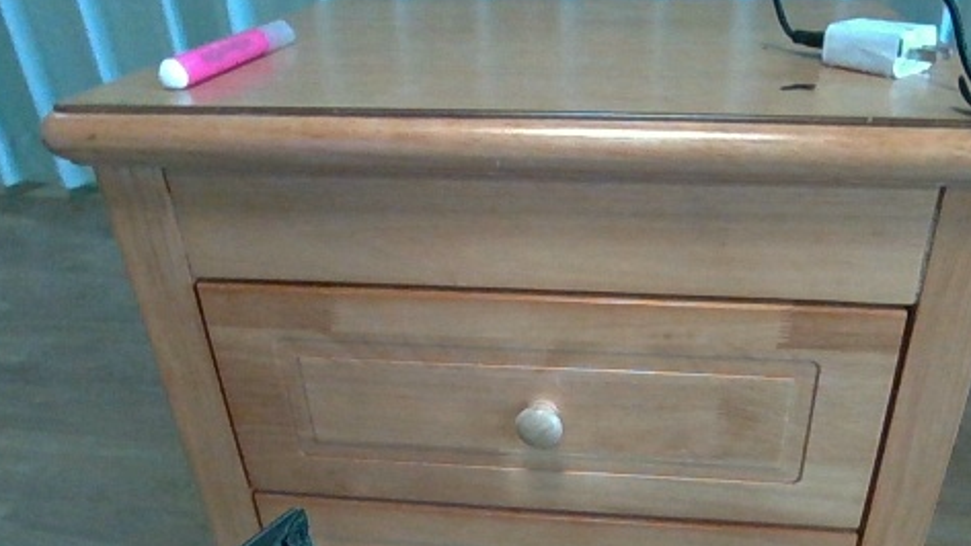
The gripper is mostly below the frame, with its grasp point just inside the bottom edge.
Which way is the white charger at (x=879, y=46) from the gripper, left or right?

right

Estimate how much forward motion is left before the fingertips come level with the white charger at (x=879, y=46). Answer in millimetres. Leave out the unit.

362

